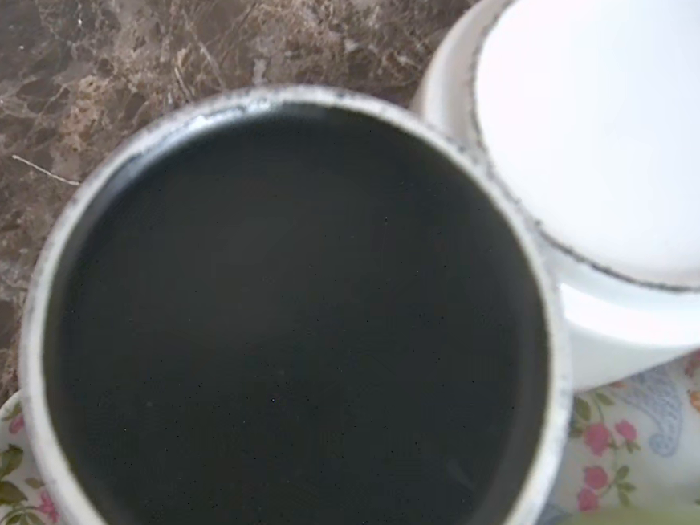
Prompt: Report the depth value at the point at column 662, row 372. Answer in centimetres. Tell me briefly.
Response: Roughly 19.9 centimeters from the viewpoint.

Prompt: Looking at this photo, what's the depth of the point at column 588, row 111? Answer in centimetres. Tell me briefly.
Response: Maybe 12.1 centimeters.

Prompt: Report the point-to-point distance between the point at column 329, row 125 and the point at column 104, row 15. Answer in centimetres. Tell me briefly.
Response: approx 17.5 centimeters

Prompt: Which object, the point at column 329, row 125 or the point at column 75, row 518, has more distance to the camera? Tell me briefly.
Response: The point at column 329, row 125 is further.

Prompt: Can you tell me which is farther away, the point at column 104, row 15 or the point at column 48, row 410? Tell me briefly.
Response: The point at column 104, row 15 is the farther one.

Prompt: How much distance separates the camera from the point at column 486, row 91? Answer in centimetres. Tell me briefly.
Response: It's roughly 11.9 centimeters from the lens.

